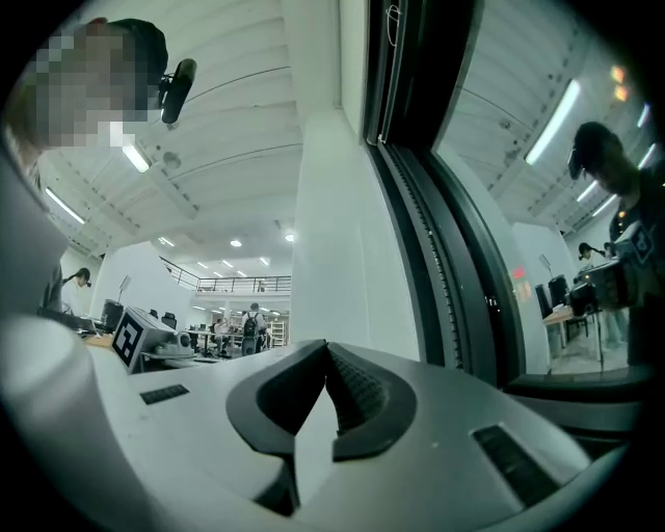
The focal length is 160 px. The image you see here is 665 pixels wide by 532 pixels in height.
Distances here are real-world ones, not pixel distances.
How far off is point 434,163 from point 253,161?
1.604 metres

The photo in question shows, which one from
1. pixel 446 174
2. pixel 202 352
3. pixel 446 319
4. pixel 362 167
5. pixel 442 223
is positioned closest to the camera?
pixel 446 319

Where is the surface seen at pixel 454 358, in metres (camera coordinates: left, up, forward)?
(-0.199, -0.151, 0.187)

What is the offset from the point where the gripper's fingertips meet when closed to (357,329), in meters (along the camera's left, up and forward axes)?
(-0.062, -0.071, 0.172)

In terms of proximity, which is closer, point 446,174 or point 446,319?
point 446,319

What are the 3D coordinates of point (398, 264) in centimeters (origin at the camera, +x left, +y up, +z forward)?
(-14.9, -0.1, 31.9)

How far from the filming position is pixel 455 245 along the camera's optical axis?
0.250 m

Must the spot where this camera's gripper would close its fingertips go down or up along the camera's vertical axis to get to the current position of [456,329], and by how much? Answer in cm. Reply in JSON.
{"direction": "down", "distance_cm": 5.2}

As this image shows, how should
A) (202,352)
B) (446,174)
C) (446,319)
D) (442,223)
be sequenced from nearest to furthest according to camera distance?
(446,319) < (442,223) < (446,174) < (202,352)

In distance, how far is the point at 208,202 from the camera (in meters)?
1.691

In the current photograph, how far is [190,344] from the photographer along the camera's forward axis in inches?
111.78

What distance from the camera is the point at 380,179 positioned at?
40.2cm

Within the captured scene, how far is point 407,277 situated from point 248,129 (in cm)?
162.0

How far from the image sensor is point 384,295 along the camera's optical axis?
298mm

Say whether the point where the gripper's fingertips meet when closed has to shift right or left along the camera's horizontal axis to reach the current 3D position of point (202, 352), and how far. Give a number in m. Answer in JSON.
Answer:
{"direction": "left", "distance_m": 3.118}

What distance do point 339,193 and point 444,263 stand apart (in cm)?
31.2

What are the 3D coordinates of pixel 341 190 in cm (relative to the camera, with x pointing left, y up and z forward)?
(-3.6, 20.7, 41.7)

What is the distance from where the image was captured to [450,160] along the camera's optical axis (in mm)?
373

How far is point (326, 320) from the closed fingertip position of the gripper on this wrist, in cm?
19.2

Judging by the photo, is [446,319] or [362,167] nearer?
[446,319]

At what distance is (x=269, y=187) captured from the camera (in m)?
1.638

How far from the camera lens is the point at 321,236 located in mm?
363

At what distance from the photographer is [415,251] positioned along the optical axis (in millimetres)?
301

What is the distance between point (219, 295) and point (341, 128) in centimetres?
415.3

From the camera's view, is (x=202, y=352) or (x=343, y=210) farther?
(x=202, y=352)

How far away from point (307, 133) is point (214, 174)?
4.669 feet

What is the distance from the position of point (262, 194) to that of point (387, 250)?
185.9 cm
